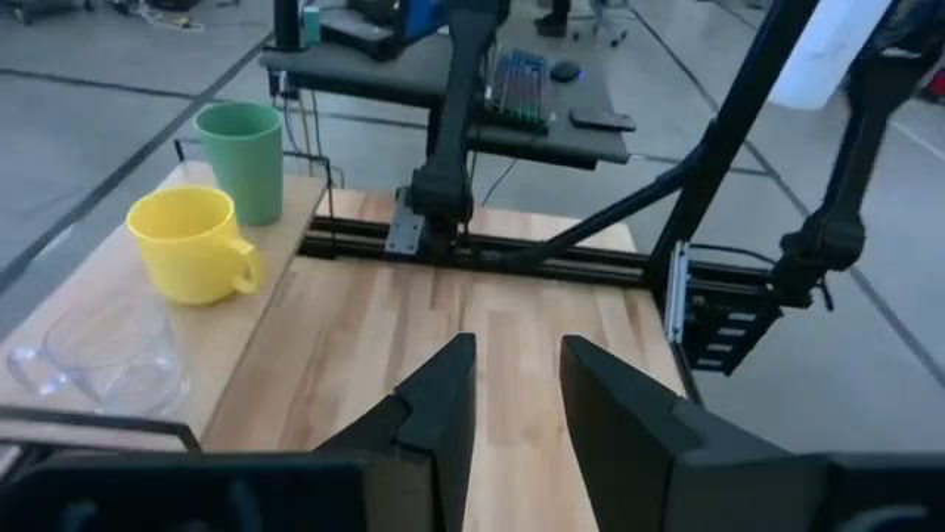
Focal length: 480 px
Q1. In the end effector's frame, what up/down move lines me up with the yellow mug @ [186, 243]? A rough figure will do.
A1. It's 6 cm down in the gripper's frame.

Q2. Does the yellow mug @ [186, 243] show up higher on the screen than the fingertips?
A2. Yes.

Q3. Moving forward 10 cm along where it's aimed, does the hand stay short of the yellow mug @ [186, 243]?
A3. Yes.

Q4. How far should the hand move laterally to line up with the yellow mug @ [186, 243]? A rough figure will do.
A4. Maybe 26 cm left.

